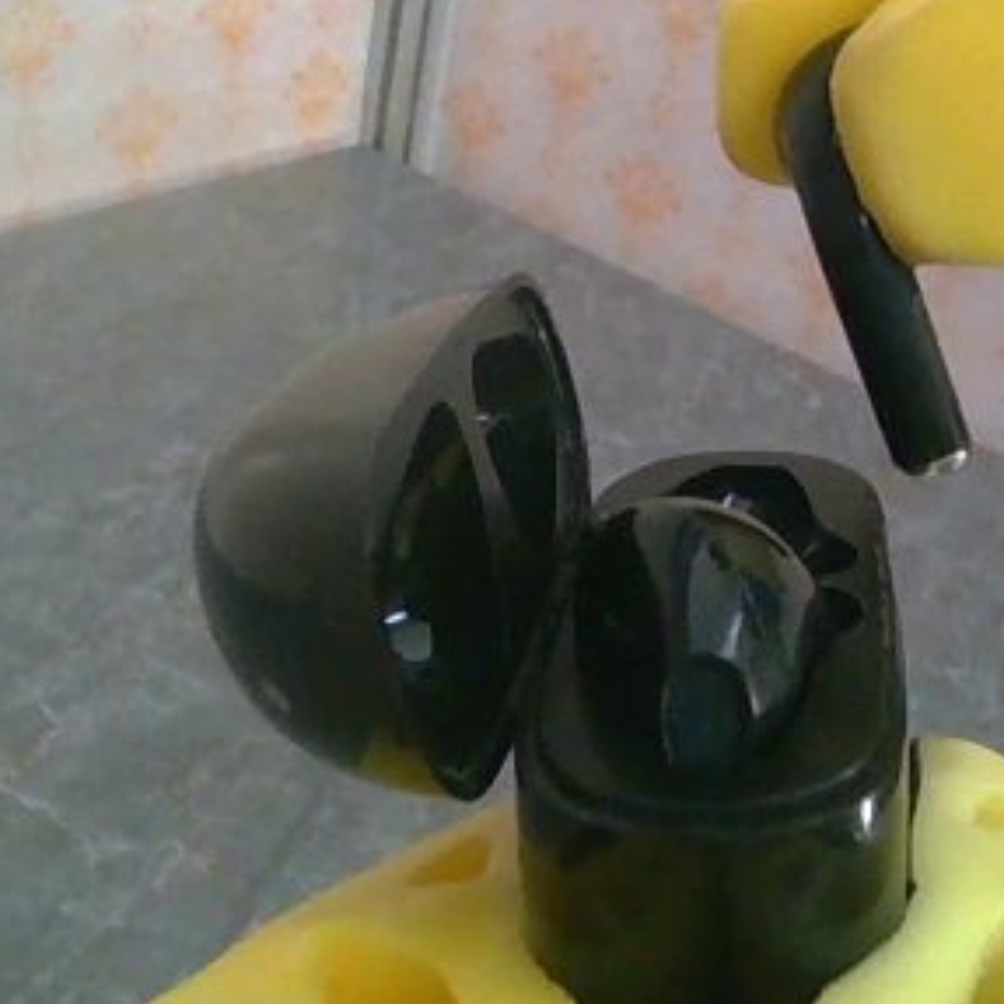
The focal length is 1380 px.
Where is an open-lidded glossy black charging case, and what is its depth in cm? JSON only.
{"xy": [425, 599], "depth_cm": 6.7}
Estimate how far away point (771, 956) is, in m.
0.065
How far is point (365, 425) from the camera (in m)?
0.069
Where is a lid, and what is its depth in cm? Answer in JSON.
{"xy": [386, 519], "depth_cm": 6.5}
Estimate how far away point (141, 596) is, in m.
0.514
